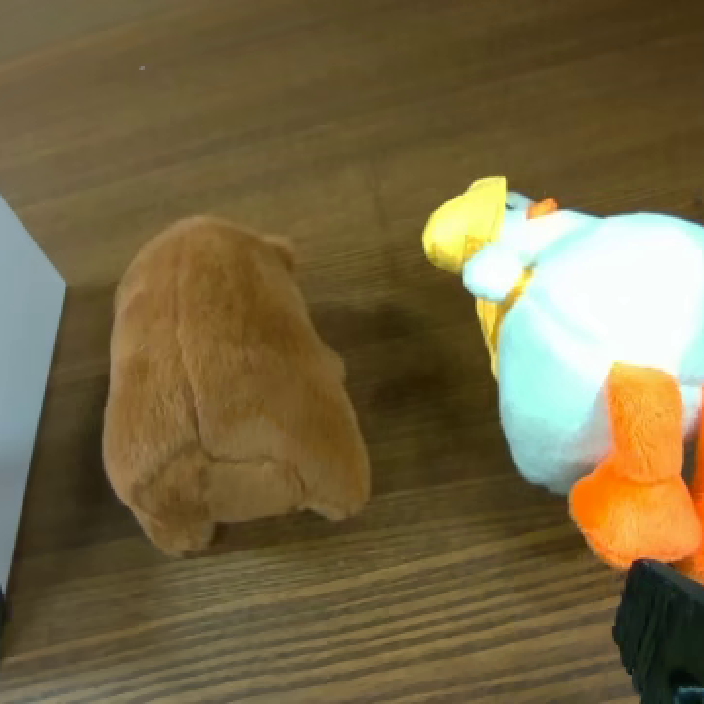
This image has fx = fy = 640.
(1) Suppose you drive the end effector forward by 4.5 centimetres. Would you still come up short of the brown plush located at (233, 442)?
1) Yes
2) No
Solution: 1
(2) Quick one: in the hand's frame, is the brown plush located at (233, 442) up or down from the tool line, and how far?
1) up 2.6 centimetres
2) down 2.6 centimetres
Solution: 2
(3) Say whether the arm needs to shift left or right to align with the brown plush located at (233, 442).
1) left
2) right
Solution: 1
